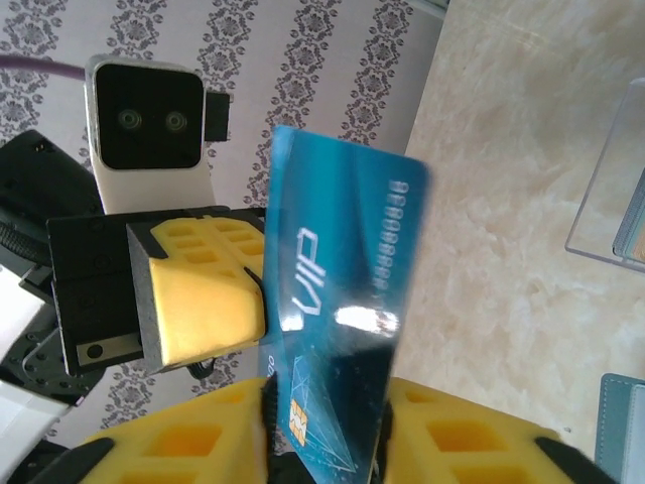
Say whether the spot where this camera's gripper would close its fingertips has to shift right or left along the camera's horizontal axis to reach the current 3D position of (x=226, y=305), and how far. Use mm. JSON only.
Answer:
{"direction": "left", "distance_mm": 29}

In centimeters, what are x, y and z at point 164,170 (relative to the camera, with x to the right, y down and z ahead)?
(-6.8, -3.2, 17.0)

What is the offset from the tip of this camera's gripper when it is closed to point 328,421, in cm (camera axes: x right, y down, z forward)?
(0.1, 0.7, 0.1)

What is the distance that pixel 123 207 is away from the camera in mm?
164

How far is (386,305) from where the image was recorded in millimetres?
74

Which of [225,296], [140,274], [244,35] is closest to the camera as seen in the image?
[225,296]

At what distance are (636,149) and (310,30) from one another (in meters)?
0.568

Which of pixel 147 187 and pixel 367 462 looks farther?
pixel 147 187

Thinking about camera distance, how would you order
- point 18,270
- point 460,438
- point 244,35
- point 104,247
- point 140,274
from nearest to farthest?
point 460,438 < point 140,274 < point 104,247 < point 18,270 < point 244,35

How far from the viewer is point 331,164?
3.24 inches

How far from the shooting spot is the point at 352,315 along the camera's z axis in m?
0.082

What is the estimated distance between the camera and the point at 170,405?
0.632m

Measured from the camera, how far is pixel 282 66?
2.247 feet

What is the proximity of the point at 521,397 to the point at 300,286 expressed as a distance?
0.296 m

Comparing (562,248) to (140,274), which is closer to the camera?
(140,274)

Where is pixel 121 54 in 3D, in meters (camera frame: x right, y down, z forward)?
(-0.321, -0.305, 0.625)

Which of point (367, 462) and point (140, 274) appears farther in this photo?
point (140, 274)

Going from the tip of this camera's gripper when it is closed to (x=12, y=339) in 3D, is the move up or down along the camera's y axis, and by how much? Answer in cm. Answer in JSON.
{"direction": "down", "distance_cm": 2.2}

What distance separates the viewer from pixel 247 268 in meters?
0.125

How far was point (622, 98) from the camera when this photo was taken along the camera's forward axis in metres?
0.298

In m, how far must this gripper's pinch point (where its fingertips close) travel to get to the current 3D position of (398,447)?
0.029

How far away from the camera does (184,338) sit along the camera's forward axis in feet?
0.393

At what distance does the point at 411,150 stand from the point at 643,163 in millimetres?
401

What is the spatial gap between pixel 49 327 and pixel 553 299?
0.359m

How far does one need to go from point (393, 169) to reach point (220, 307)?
71 millimetres

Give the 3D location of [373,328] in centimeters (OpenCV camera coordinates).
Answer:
(1.0, 1.6, 7.8)

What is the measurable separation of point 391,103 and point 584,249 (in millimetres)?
518
